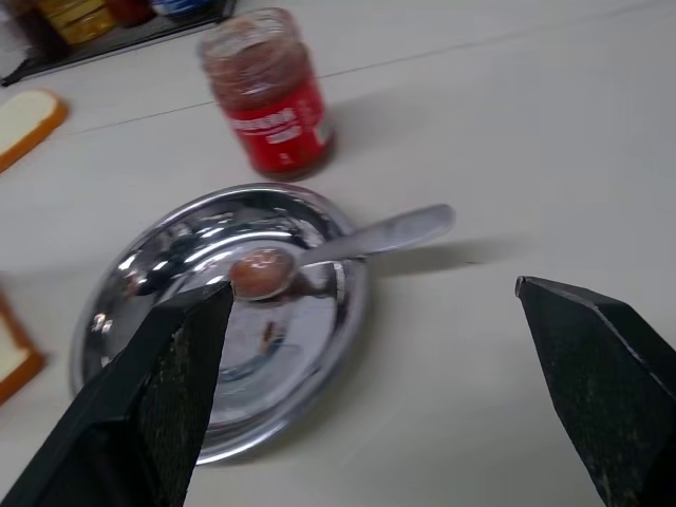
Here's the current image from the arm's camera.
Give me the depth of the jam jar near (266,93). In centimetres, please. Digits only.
21.3

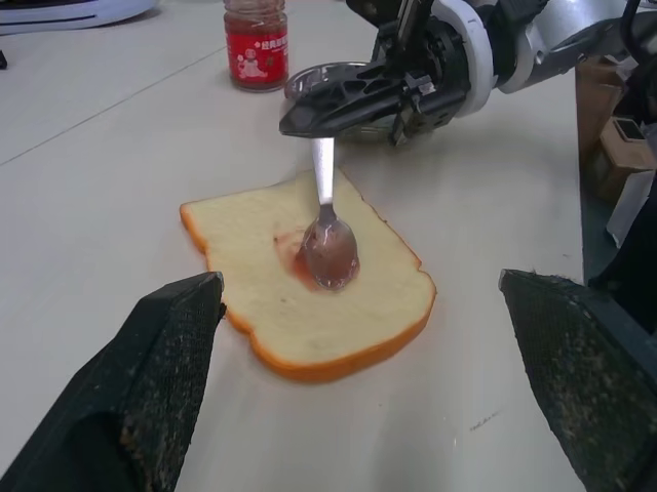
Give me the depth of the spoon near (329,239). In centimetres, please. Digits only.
20.3

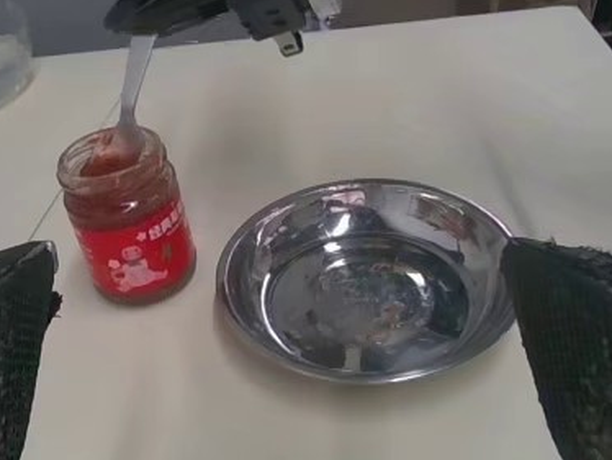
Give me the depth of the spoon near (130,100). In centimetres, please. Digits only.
31.9

